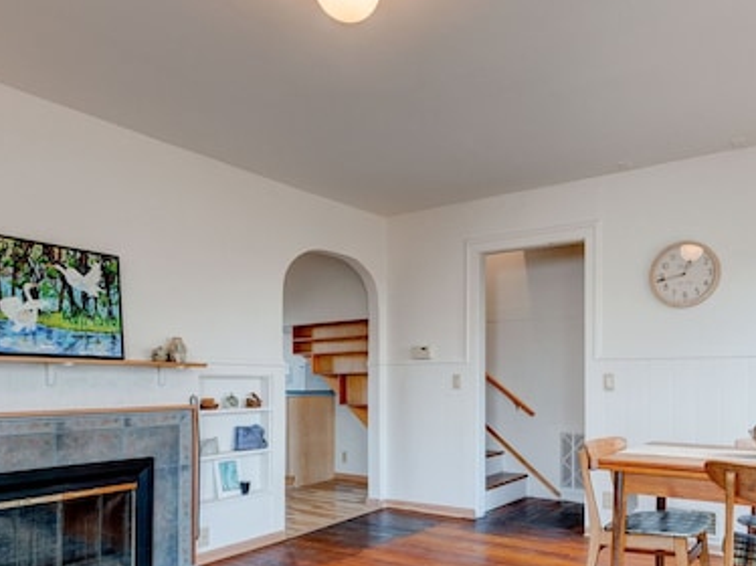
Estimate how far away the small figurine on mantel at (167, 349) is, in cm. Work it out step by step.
Edges: (150, 351), (188, 350)
Actual size ≈ 22.7 cm
Size in the image = √((188 - 150)² + (351 - 350)²) = 38 px
Focal length ≈ 600 px
Depth = focal length × actual size / size in the image = 600 × 22.7 / 38 = 358.4 cm
